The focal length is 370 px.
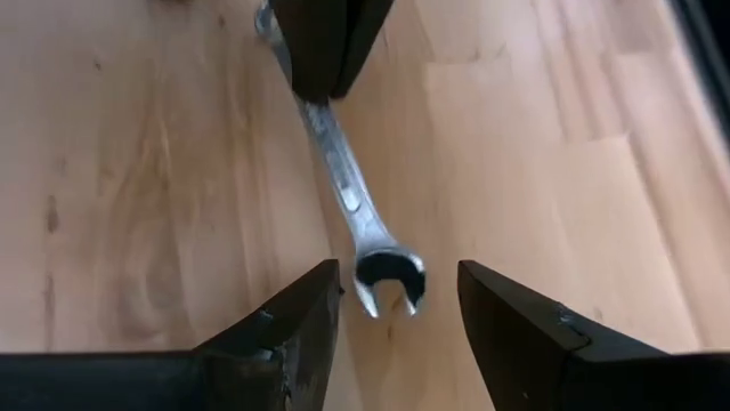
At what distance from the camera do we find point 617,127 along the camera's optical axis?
0.149m

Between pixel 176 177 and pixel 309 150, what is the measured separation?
0.135 feet

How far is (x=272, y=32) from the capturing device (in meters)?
0.124

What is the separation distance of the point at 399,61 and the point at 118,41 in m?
0.092

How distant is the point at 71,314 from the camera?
0.099m

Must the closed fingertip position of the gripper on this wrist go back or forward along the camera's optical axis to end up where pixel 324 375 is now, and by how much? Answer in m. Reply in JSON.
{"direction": "back", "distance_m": 0.023}

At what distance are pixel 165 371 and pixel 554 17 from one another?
18.2 cm

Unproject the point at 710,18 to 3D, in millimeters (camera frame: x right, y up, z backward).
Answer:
(162, 90, -174)

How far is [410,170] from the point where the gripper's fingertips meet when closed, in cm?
3.6

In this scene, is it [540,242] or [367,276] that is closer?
[367,276]

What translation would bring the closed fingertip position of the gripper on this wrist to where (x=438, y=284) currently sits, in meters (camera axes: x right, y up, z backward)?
(0.012, -0.005, -0.009)

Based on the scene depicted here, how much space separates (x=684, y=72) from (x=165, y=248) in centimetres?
22.1

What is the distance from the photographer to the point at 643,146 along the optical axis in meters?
0.150

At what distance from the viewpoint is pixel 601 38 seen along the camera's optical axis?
0.157m

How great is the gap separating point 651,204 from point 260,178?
5.88 inches

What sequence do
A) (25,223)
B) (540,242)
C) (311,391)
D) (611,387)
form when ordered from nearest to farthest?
1. (611,387)
2. (311,391)
3. (25,223)
4. (540,242)

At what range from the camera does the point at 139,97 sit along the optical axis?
0.113 m

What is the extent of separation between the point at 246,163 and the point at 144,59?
46 millimetres

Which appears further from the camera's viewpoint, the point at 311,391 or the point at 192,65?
the point at 192,65

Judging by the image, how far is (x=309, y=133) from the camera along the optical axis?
0.393 ft

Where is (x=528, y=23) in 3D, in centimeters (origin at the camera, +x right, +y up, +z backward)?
(6.7, 7.7, -15.2)

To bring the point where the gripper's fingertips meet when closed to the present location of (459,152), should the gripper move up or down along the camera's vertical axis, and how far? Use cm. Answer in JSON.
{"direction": "up", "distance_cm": 3.9}

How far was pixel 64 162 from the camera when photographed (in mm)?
105

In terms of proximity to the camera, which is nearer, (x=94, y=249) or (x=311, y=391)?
(x=311, y=391)

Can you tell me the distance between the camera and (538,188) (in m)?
0.135

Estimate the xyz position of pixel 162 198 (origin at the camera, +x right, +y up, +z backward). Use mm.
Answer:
(-61, 3, -109)

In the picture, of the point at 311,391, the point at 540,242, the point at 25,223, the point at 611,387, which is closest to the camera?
the point at 611,387
